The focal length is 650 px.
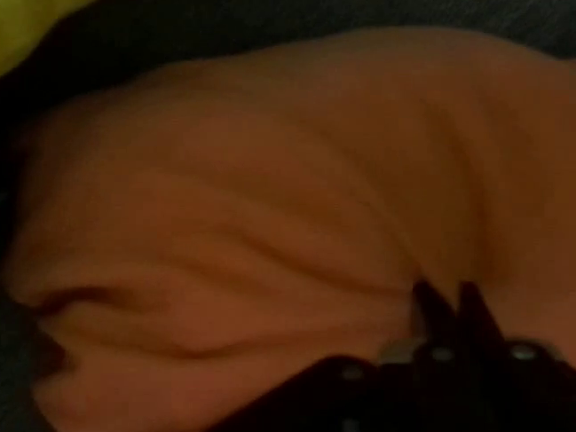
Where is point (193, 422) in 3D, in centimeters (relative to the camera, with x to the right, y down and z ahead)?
(-2.3, 5.2, 16.3)

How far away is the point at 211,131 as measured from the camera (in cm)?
17.0

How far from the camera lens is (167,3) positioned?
0.277 m

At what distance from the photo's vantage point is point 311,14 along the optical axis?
0.284 m

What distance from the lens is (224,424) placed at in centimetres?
10.5

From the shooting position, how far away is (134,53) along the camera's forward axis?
281 millimetres

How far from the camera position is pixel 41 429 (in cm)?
31.3

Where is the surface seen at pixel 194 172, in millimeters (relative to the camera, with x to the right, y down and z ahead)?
(-24, -11, 168)

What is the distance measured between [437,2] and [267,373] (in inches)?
7.73

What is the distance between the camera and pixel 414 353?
129 mm

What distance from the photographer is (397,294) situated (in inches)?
6.77

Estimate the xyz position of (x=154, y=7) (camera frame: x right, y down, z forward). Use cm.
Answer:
(-5.5, -8.6, 27.7)

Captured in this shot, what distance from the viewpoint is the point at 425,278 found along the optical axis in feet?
0.577
